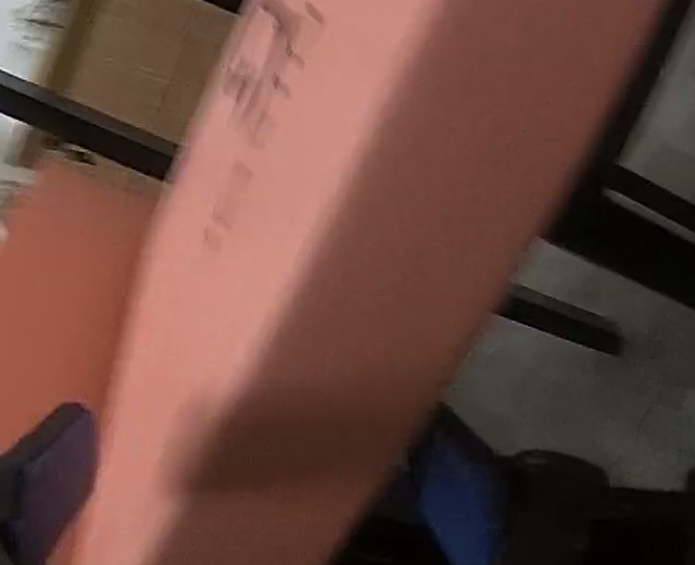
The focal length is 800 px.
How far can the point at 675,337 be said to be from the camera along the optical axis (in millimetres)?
707

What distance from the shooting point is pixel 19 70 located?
1.37 meters

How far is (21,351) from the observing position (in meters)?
0.36

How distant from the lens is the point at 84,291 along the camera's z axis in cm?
42.7

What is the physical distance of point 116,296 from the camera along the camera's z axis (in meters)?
0.44

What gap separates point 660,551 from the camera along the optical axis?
0.08m

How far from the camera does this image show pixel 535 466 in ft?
0.33

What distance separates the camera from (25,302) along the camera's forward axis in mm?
395

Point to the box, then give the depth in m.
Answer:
(43,331), 0.382 m
